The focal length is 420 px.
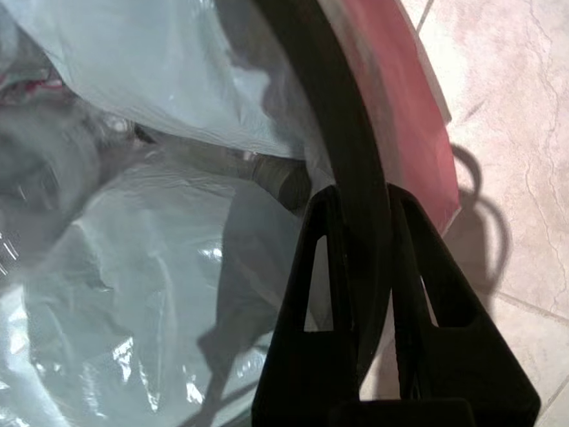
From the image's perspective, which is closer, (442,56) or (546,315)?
(442,56)

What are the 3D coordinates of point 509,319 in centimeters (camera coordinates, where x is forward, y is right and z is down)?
(41.3, 23.8, 11.2)

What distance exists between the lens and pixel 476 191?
0.376 metres

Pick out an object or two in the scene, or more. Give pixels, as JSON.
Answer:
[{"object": "crumpled pale full trash bag", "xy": [111, 241]}, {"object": "grey hoop", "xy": [331, 111]}]

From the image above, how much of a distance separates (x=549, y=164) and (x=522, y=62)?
0.095 meters

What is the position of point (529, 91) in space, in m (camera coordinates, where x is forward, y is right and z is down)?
(0.337, 0.213, -0.106)

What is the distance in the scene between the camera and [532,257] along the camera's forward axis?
0.386 metres

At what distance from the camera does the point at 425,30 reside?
1.116ft

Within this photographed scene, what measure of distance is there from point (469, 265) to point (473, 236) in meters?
0.031

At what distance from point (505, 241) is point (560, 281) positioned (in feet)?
0.246

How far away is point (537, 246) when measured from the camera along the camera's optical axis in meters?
0.381

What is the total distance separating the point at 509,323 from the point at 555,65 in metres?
0.258

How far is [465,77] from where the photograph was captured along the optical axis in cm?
34.5

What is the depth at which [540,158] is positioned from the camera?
35.4 cm

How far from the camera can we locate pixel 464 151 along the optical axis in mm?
366

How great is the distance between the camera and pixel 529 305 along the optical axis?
0.403 meters
